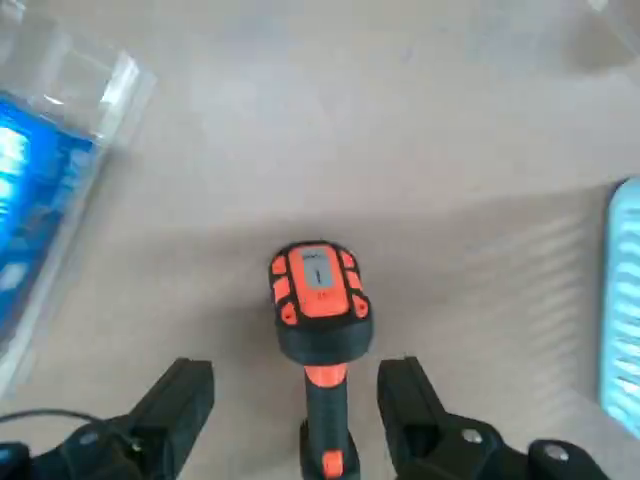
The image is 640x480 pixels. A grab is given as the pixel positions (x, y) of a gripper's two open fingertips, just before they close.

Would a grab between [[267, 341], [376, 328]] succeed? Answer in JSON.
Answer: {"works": true}

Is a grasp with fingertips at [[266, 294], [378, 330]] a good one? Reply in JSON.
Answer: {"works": true}

